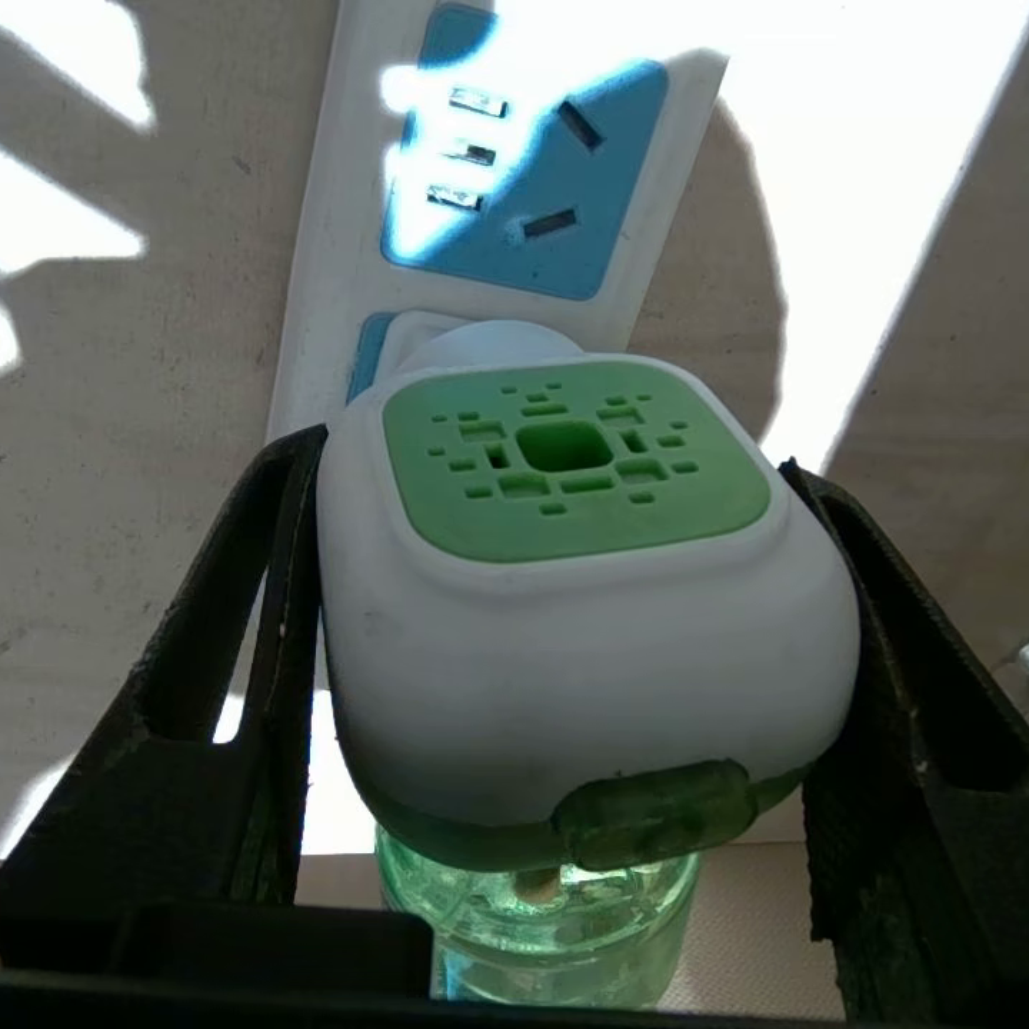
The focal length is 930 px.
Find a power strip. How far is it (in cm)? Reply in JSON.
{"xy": [356, 213], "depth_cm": 15.9}
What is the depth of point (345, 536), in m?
0.091
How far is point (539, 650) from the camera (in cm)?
8.0
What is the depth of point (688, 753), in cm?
8.2
